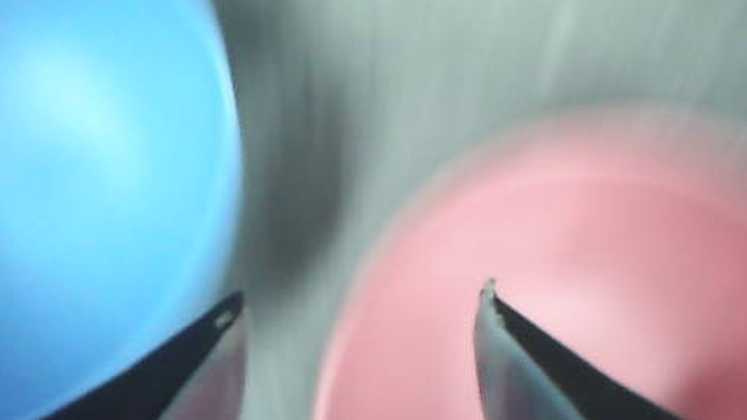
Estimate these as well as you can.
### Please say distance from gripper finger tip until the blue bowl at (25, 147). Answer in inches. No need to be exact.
I'd put it at 6 in.

